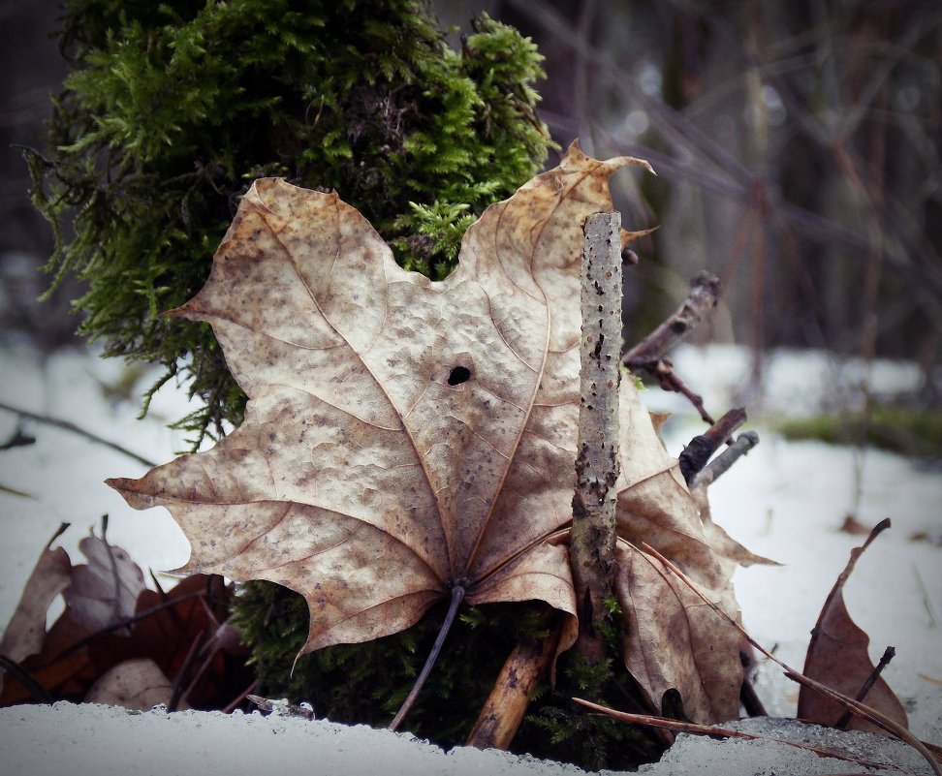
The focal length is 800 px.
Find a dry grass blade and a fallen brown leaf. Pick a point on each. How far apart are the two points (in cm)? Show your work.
Dry grass blade: at (715, 732), depth ≈ 21.3 cm
Fallen brown leaf: at (413, 419), depth ≈ 22.6 cm
Gap across the image ≈ 11.6 cm
Depth gap = 22.6 - 21.3 = 1.3 cm
Distance = sqrt(gap across the image^2 + depth gap^2) = sqrt(11.6^2 + 1.3^2) = 11.7 cm
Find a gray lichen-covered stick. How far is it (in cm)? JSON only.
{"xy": [597, 425], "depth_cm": 20.8}
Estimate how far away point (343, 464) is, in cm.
22.1
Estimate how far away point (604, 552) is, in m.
0.22
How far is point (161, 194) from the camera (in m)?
0.27
